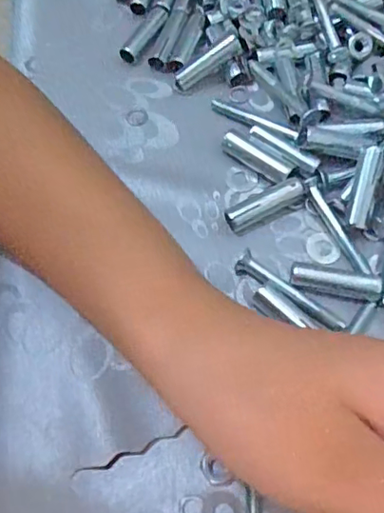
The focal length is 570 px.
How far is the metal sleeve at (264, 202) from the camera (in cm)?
27.9
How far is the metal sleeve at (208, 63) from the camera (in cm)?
31.6
